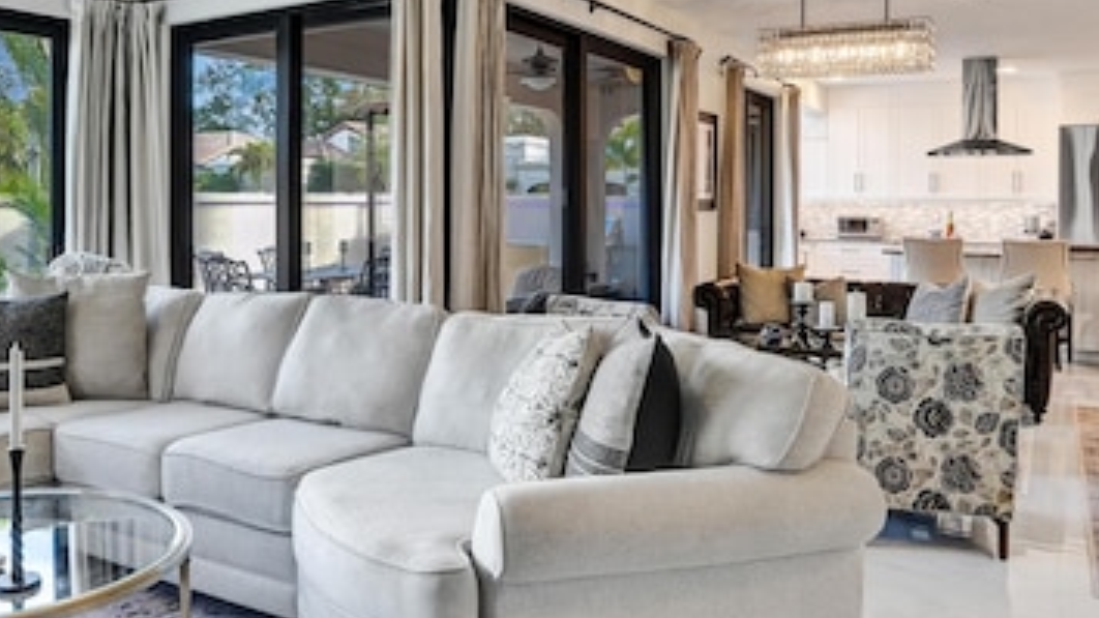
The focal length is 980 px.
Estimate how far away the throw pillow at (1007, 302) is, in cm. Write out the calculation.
Endpoints: (973, 295), (1035, 295)
Real size ≈ 33.4 cm
Size in pixels = 1035 − 973 = 62 px
Depth = focal length × real size ÷ size in pixels = 980 × 33.4 ÷ 62 = 527.9 cm
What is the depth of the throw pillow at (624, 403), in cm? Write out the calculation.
Endpoints: (642, 331), (641, 472)
Real size ≈ 34.9 cm
Size in pixels = √((642 − 641)² + (472 − 331)²) = 141 px
Depth = focal length × real size ÷ size in pixels = 980 × 34.9 ÷ 141 = 242.6 cm
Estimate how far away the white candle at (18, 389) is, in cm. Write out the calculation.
Endpoints: (17, 341), (17, 452)
Real size ≈ 25.7 cm
Size in pixels = 452 − 341 = 111 px
Depth = focal length × real size ÷ size in pixels = 980 × 25.7 ÷ 111 = 226.9 cm
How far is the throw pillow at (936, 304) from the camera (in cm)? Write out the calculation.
Endpoints: (909, 301), (966, 301)
Real size ≈ 31.5 cm
Size in pixels = 966 − 909 = 57 px
Depth = focal length × real size ÷ size in pixels = 980 × 31.5 ÷ 57 = 541.6 cm
